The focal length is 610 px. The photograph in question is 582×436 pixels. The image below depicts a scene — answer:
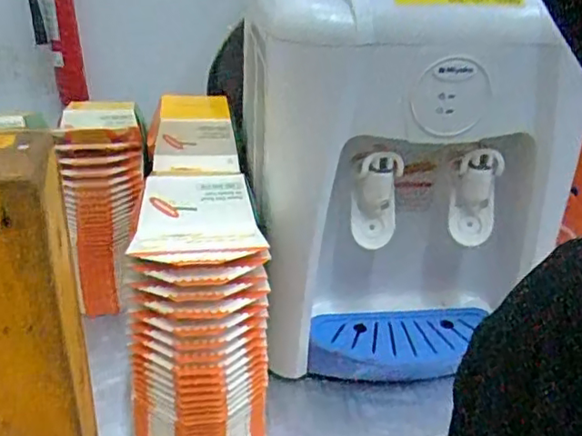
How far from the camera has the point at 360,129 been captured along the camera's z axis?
528 millimetres

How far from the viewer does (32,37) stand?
2.043m

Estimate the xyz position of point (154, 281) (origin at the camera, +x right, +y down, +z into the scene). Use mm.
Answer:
(-100, 46, 445)

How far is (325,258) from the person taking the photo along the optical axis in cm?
61.9

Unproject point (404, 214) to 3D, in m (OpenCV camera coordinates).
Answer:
(0.116, -0.003, 0.624)

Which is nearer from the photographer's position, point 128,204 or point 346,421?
point 346,421

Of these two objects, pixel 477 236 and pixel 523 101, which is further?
pixel 477 236

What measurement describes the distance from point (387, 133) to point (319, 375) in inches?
10.95

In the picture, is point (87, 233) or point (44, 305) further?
point (87, 233)

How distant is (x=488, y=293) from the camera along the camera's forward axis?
706 millimetres

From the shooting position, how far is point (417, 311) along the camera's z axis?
69.3cm

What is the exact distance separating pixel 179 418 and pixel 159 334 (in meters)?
0.070

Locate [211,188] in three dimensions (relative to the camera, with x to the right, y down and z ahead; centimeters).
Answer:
(-7.5, -2.8, 57.1)

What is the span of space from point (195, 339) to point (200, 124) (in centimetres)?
40.1

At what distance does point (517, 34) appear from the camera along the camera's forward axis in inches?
20.41

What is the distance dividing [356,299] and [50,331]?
1.647ft

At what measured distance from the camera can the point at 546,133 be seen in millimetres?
562

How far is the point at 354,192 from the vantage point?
1.876 ft

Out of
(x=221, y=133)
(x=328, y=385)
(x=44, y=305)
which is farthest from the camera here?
(x=221, y=133)

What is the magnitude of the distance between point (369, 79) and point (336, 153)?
0.072 metres

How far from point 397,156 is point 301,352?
0.235m

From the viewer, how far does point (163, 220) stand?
21.56 inches

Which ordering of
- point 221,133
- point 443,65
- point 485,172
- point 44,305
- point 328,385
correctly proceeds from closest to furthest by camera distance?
1. point 44,305
2. point 443,65
3. point 485,172
4. point 328,385
5. point 221,133
